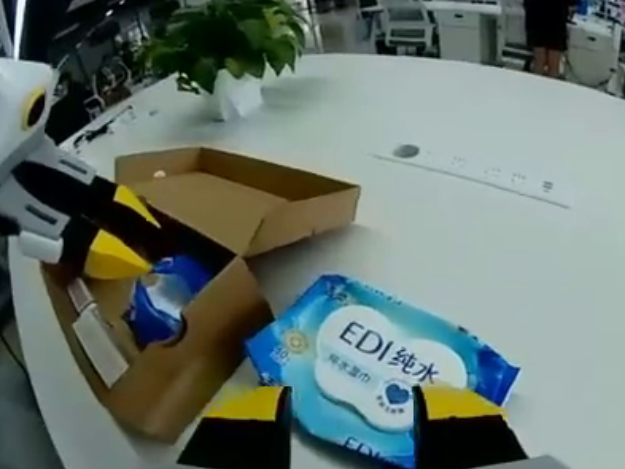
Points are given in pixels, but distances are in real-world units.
* **point (449, 175) ↔ point (452, 0) distance:** 5.476 m
* **depth at point (196, 261):** 0.302 m
* **camera-to-point (449, 175) distance:** 0.412 m
* **point (213, 0) depth estimate:** 0.542 m
* **range point (196, 261) to point (403, 293):** 0.194 m
* **camera depth of point (452, 0):** 4.008 m
* **farther of point (430, 403) and point (403, 293):** Point (403, 293)
